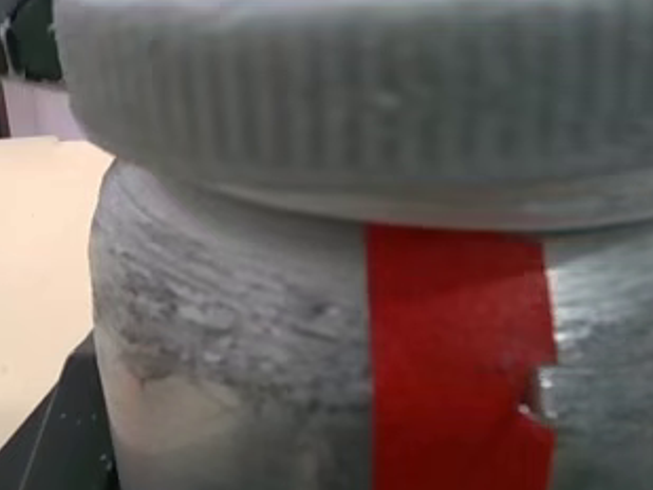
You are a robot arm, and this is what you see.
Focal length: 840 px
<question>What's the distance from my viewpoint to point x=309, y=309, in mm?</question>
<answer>56</answer>
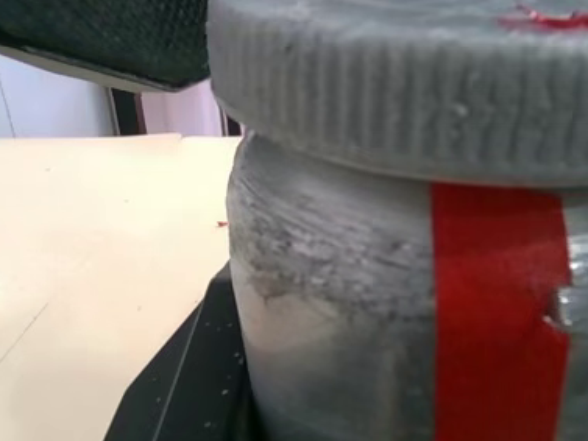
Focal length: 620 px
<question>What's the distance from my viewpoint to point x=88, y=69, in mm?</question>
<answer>74</answer>
